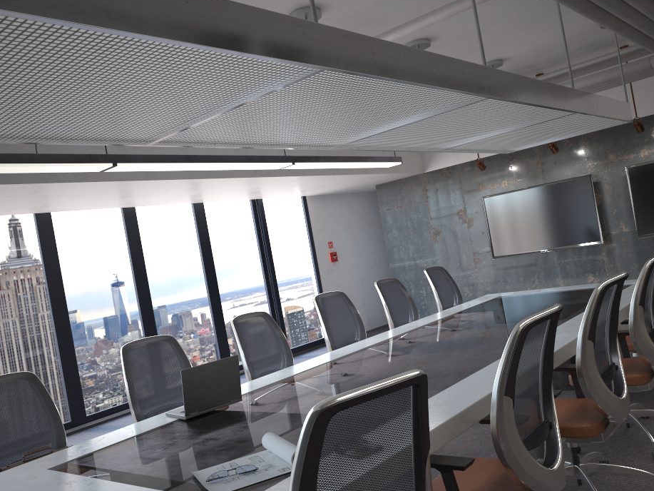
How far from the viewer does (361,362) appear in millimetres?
4272

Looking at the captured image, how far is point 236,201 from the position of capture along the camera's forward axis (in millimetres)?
9737

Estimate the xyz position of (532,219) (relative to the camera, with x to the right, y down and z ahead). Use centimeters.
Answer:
(295, -37, 910)

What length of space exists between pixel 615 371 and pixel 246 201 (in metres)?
7.30

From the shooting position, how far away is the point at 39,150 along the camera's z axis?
546cm

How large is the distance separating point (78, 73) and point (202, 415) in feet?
6.55

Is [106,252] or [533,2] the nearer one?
[533,2]

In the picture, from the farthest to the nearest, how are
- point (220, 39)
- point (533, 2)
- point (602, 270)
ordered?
point (602, 270) → point (533, 2) → point (220, 39)

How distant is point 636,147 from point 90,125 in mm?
7383

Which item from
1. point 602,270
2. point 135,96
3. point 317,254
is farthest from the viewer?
point 317,254

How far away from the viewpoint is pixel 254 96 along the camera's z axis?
117 inches

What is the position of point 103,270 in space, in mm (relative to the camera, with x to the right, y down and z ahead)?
(-2789, 317, 7891)

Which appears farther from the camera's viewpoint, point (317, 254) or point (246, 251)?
point (317, 254)

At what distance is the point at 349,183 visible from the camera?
994cm

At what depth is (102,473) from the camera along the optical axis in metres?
2.73

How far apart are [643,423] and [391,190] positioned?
270 inches

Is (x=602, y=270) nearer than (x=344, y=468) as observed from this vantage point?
No

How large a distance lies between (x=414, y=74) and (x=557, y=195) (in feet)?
20.5

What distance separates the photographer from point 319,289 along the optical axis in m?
10.8

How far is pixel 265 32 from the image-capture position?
2443 millimetres

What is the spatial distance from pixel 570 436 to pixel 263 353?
2.39 m

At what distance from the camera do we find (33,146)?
543cm

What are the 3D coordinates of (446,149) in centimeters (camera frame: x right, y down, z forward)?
(116, -94, 618)
